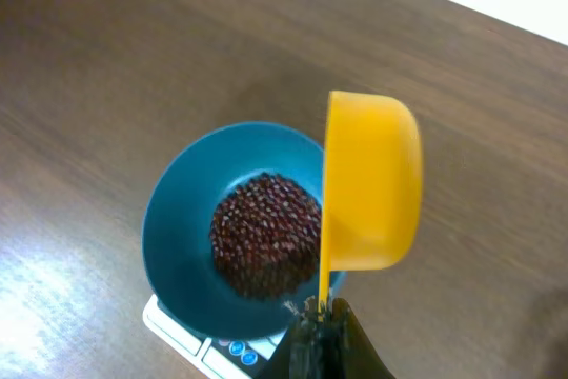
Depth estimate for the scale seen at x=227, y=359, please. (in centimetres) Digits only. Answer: 31.6
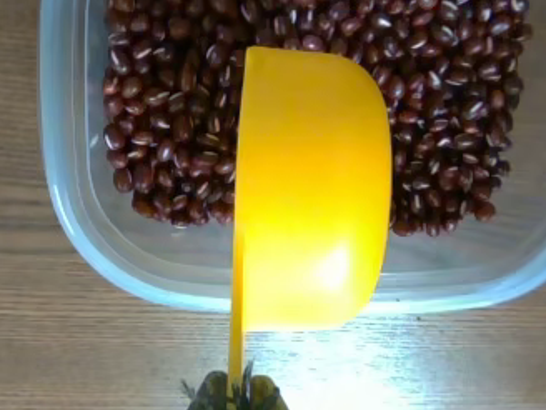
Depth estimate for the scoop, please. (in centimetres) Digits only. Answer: 10.5
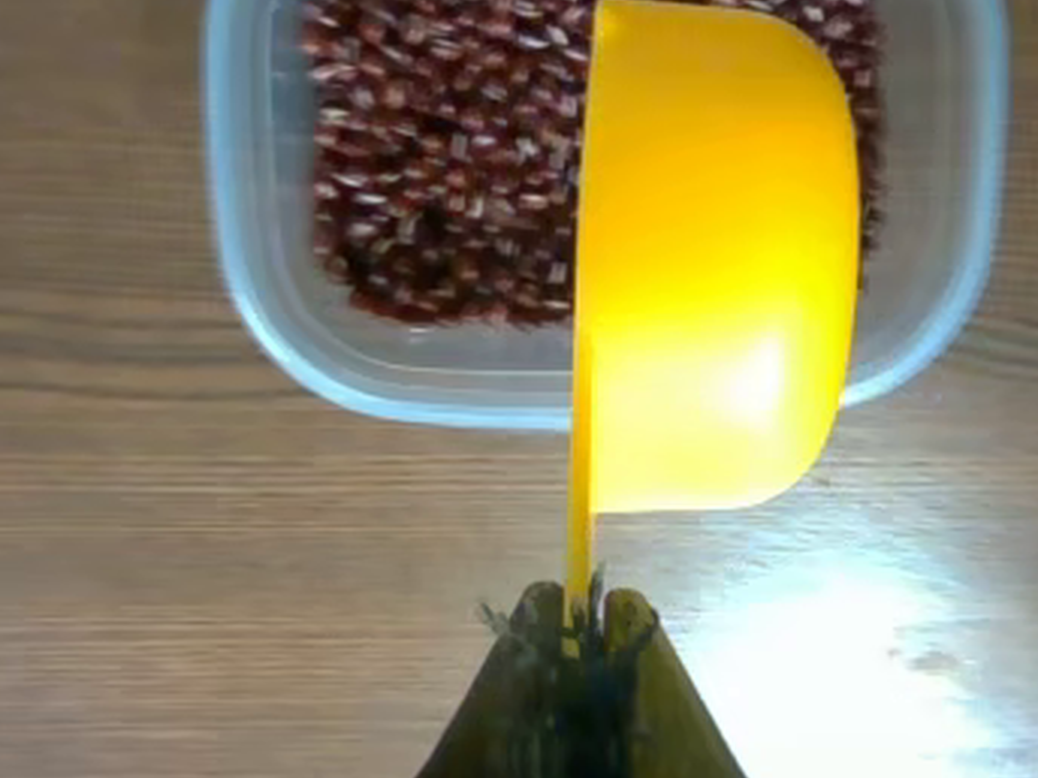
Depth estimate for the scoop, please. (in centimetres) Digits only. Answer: 10.4
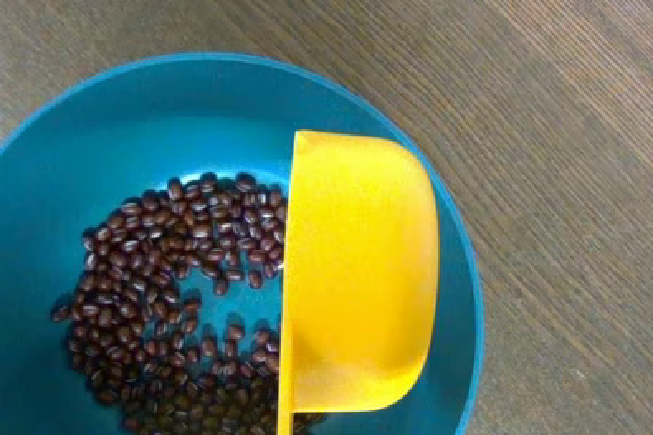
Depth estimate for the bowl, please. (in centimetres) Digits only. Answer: 18.9
